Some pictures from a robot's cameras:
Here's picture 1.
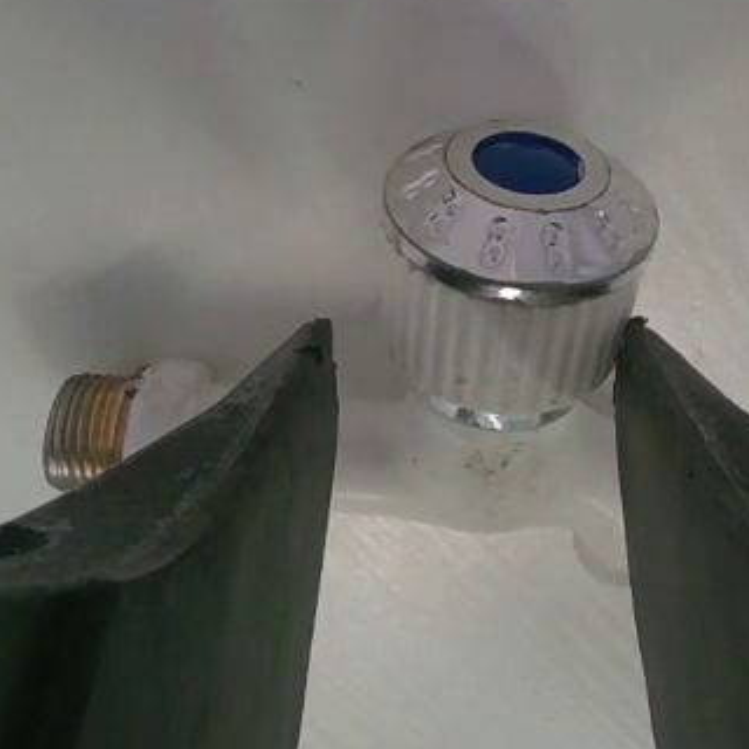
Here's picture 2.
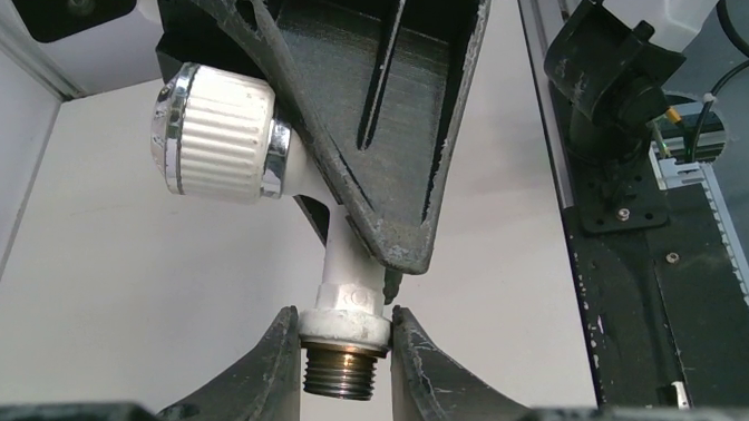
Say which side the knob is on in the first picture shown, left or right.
right
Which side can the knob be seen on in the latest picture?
left
